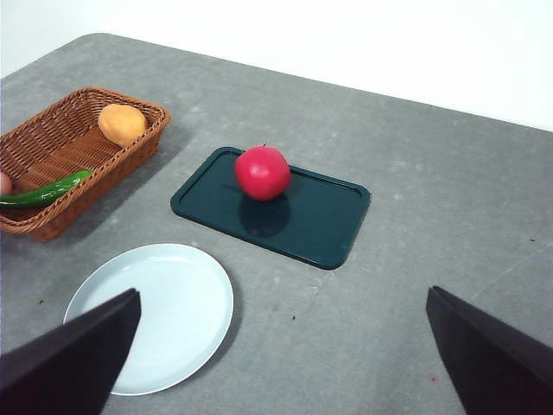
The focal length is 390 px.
depth to the wicker basket = 62.3 cm.
more distant: the grey worktop or the tomato = The grey worktop.
the wicker basket seen at column 43, row 147 distance from the orange-yellow round fruit seen at column 122, row 124 = 14.0 cm.
